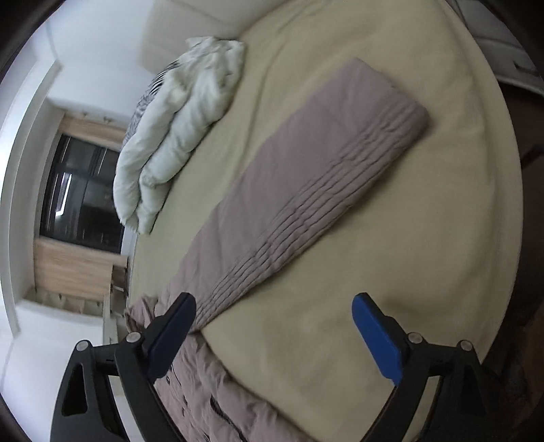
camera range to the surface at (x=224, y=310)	0.29 m
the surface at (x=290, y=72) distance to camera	0.29 m
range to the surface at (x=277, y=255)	0.21 m
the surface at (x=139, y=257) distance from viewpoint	1.34 m
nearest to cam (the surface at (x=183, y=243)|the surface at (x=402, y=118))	The surface at (x=402, y=118)
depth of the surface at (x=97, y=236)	2.33 m
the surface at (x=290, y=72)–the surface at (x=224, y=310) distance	0.42 m
